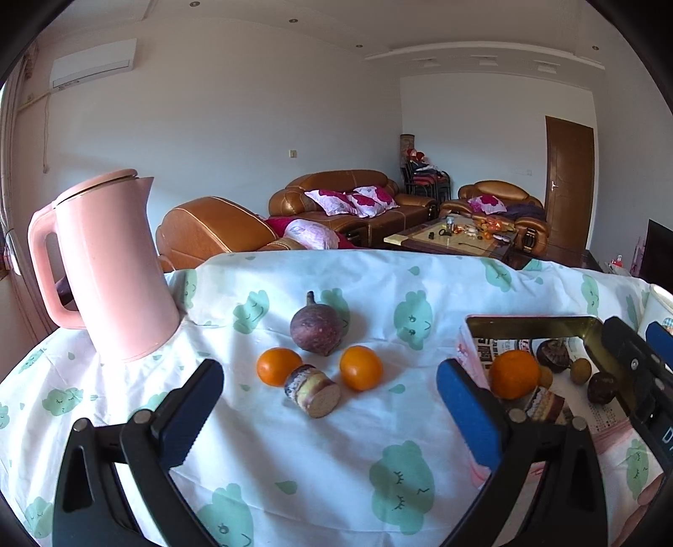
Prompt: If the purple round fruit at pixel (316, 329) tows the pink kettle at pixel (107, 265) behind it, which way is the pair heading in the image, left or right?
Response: right

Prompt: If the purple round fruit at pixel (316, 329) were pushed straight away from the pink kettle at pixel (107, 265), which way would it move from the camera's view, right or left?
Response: right

